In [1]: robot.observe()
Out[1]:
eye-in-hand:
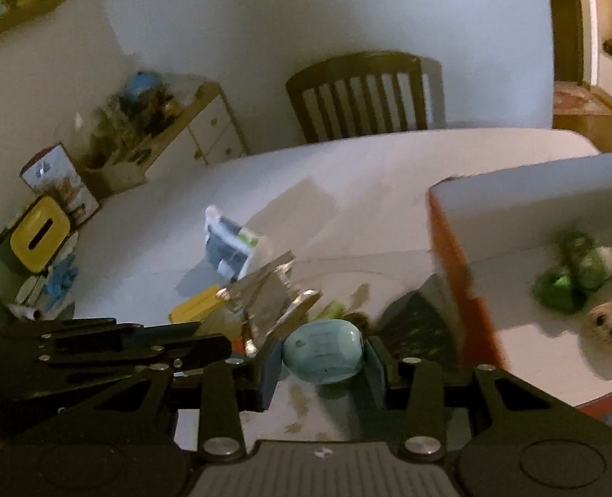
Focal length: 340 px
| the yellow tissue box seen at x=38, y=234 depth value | 65.3 centimetres. |
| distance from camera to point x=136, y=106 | 111.4 centimetres. |
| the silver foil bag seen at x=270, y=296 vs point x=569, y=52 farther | Point x=569, y=52. |
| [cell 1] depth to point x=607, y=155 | 24.0 centimetres. |
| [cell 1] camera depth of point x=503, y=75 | 99.4 centimetres. |
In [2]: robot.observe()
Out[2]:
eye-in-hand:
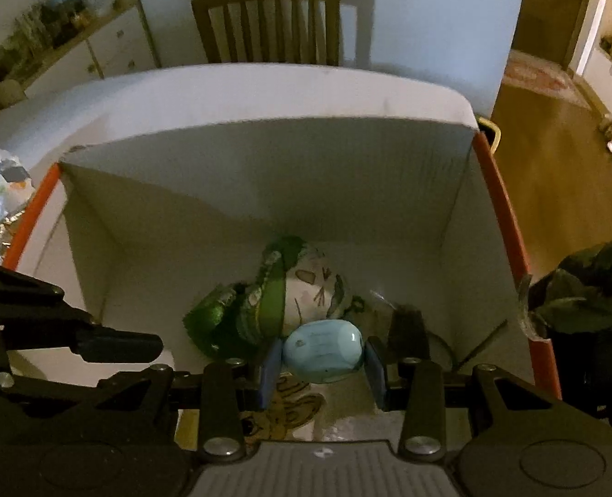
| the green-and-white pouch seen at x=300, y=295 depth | 19.5 centimetres. |
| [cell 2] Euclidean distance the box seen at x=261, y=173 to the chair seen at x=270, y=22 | 96.2 centimetres. |
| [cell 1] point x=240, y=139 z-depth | 137.3 centimetres. |
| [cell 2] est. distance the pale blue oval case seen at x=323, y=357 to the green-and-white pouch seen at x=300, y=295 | 6.7 centimetres. |
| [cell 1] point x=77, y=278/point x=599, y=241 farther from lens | Point x=77, y=278. |
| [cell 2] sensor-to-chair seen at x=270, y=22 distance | 90.1 centimetres. |
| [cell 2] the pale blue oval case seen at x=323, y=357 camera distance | 13.0 centimetres. |
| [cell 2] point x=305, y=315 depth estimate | 19.3 centimetres. |
